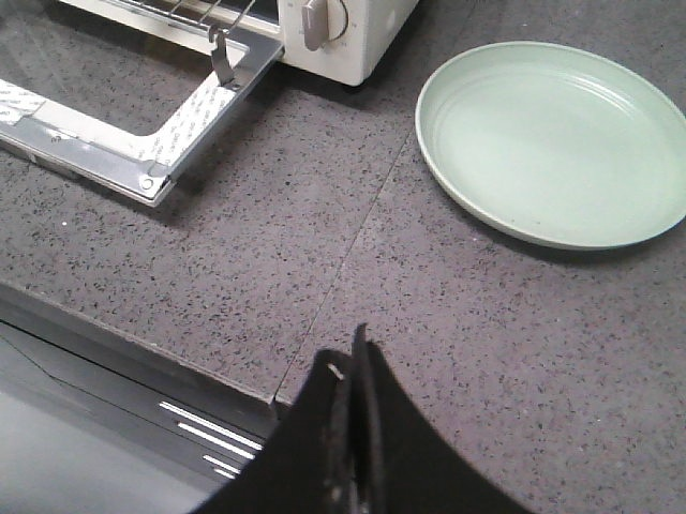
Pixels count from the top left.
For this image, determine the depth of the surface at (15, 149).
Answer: ~371 millimeters
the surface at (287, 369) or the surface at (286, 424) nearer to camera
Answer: The surface at (286, 424)
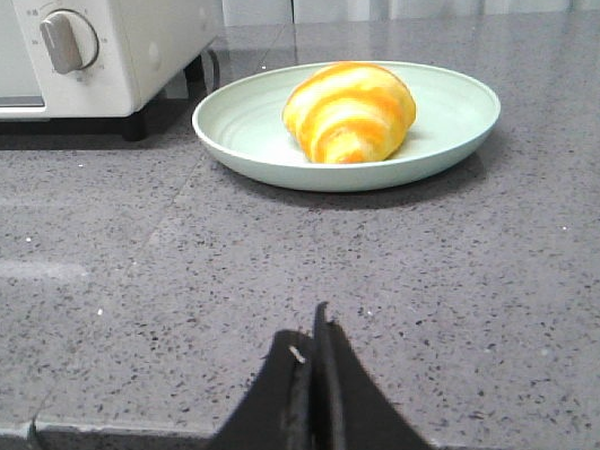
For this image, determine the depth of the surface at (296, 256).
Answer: ~267 millimeters
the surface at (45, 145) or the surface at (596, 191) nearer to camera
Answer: The surface at (596, 191)
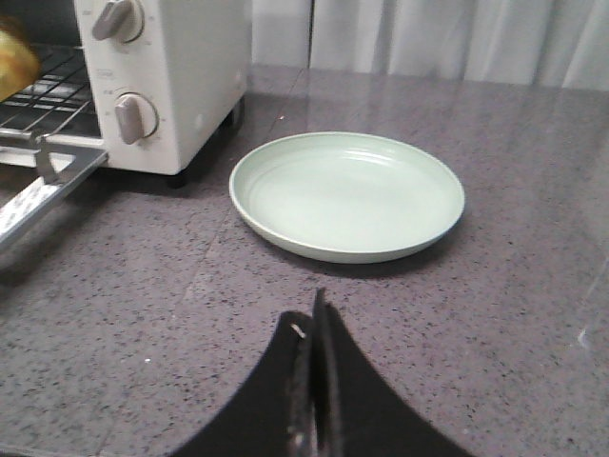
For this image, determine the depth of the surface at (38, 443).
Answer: ~231 millimeters
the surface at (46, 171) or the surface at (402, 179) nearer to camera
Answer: The surface at (46, 171)
